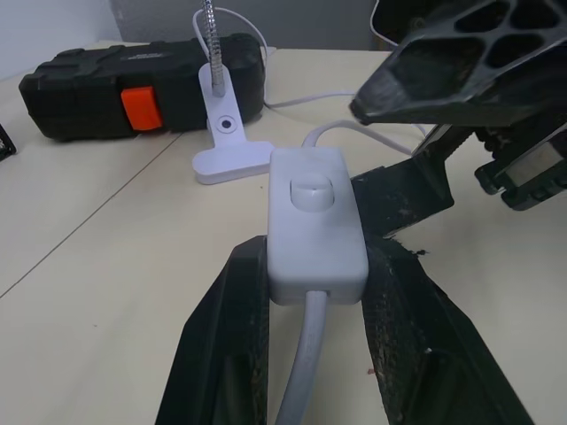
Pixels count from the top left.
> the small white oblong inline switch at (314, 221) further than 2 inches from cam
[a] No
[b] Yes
b
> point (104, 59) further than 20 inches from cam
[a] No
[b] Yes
a
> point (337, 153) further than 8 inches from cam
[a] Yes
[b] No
b
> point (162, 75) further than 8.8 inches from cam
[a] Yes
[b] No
a
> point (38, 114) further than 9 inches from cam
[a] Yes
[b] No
a
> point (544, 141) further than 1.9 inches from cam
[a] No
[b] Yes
b
